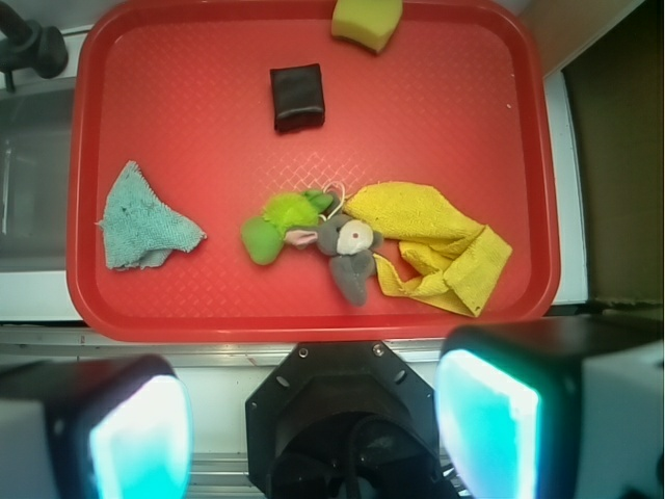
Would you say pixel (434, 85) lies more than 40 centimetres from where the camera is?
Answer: no
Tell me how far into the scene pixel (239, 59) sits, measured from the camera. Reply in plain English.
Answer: That's 31.4 centimetres.
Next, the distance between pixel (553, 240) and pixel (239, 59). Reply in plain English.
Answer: They're about 32.9 centimetres apart.
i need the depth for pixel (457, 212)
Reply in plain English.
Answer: Close to 28.8 centimetres.
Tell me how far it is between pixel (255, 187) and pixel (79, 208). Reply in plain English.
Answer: Looks like 15.2 centimetres.
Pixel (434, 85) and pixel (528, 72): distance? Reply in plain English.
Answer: 9.1 centimetres or so.
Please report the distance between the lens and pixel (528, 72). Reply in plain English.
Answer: About 30.7 centimetres.
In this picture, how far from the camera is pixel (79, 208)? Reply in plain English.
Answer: Maybe 28.5 centimetres.
